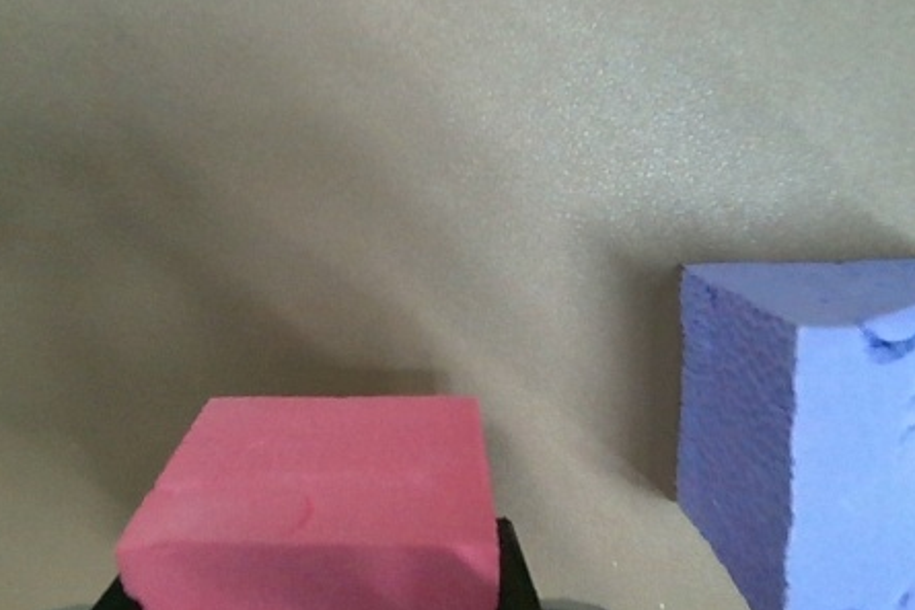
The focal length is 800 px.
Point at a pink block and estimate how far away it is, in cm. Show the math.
Location: (309, 551)
Opposite edges: (122, 574), (496, 574)
Span in pixels = 496 − 122 = 374 px
Physical span ≈ 5.8 cm
Distance from the camera = focal length × physical span ÷ span in pixels = 800 × 5.8 ÷ 374 = 12.4 cm
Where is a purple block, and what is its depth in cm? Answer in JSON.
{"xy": [858, 448], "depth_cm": 12.9}
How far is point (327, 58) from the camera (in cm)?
18.0
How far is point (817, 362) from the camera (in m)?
0.127
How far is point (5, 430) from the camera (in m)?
0.201
